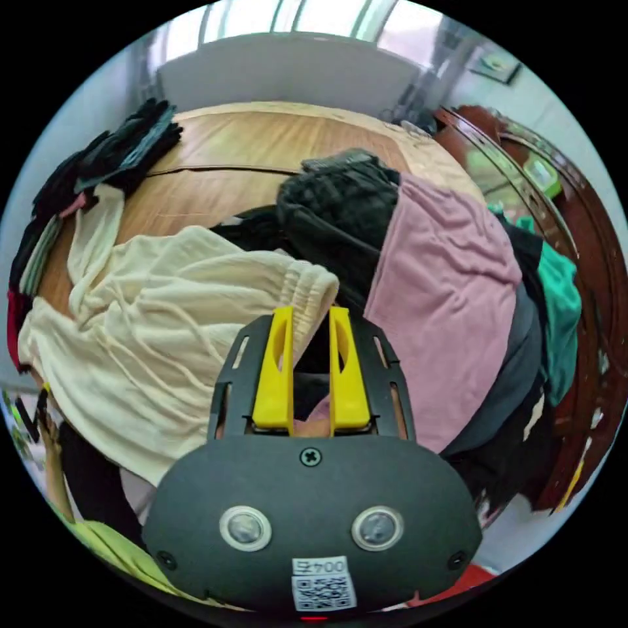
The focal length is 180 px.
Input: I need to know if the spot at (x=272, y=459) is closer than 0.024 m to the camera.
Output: No
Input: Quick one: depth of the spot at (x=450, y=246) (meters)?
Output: 0.263 m
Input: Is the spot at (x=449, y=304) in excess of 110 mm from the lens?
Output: Yes
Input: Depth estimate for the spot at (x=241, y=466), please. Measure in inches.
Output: 1.6 in
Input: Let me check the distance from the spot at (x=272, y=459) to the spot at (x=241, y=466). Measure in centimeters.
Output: 1.0 cm
